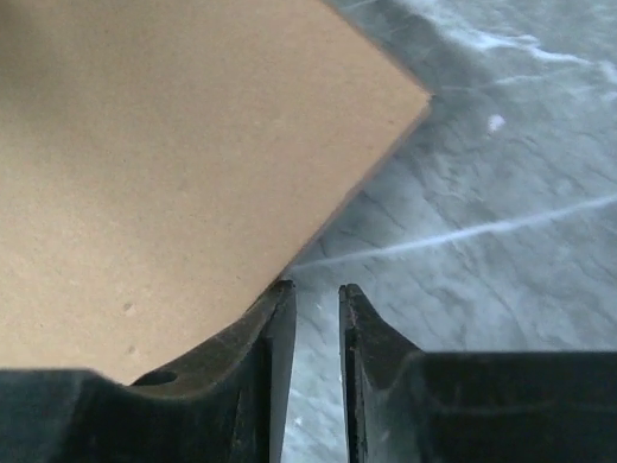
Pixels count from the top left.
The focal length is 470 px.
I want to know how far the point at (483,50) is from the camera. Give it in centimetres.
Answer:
14.1 cm
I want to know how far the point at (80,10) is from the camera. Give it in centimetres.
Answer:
12.6 cm
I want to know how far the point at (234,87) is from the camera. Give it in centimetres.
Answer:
12.7 cm
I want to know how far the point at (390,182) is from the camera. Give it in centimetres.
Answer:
15.7 cm
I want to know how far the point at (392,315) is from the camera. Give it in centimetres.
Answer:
16.9 cm
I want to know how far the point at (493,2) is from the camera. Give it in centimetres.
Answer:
13.7 cm
